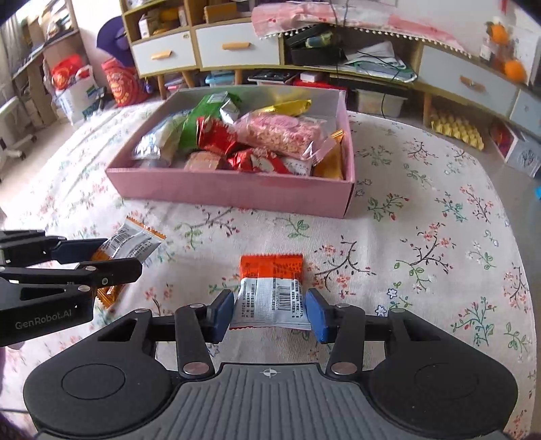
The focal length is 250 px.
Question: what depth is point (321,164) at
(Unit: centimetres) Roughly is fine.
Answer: 24 centimetres

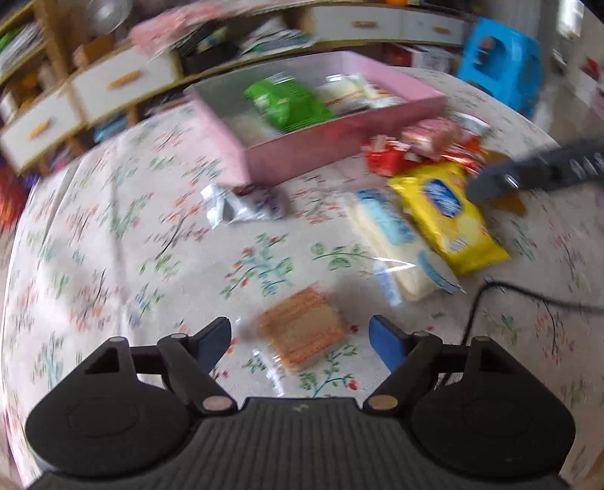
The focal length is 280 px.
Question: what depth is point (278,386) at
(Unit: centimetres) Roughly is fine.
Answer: 14 centimetres

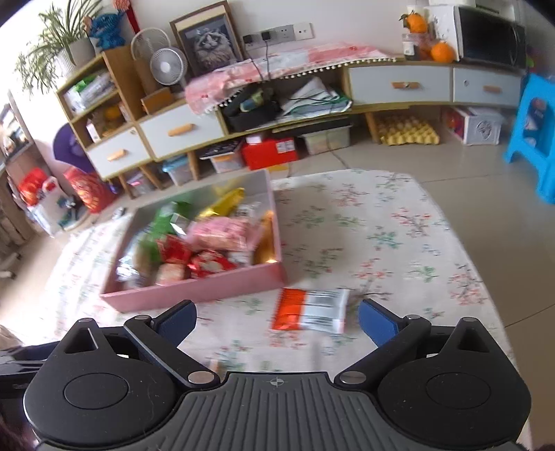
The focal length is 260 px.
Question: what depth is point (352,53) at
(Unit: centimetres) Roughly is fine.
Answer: 78 centimetres

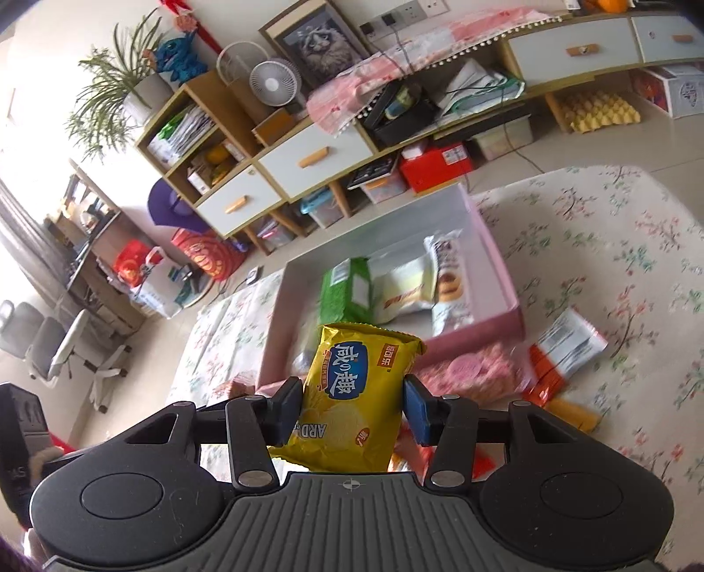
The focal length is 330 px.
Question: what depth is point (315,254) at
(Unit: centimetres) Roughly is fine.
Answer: 42 centimetres

